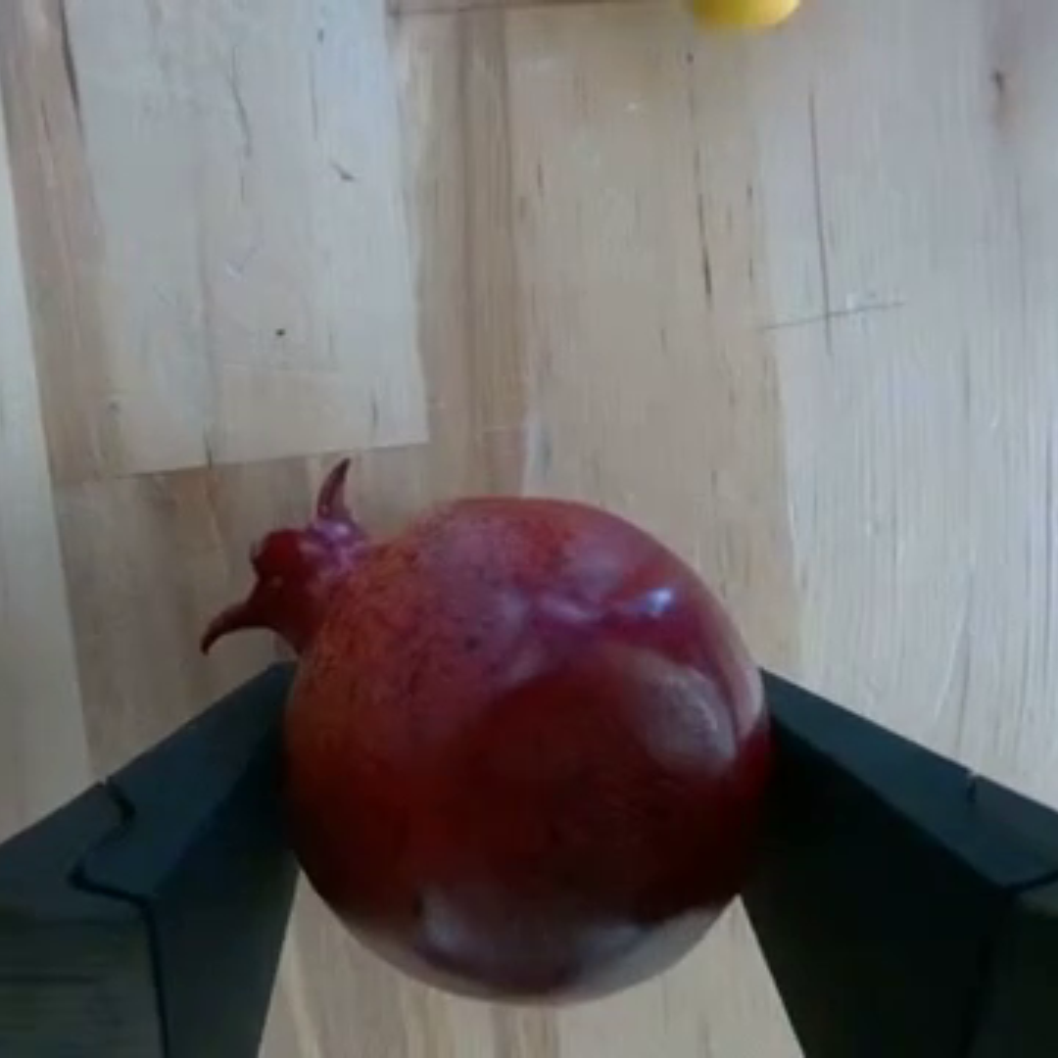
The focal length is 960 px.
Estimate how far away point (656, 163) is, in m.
0.117
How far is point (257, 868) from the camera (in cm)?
8.1
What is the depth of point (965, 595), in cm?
12.5
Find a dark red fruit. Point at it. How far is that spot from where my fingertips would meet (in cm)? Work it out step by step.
Where the fingertips would meet: at (522, 692), depth ≈ 10.9 cm
Dark red fruit: at (533, 724), depth ≈ 8.1 cm
Ahead = object depth - fingertip depth = 8.1 - 10.9 = -2.8 cm
Right of the fingertips ≈ -0.2 cm
Down from the fingertips ≈ -0.2 cm
Straight-line distance = sqrt(ahead^2 + right^2 + down^2) = sqrt((-2.8)^2 + (-0.2)^2 + (-0.2)^2) = 2.8 cm
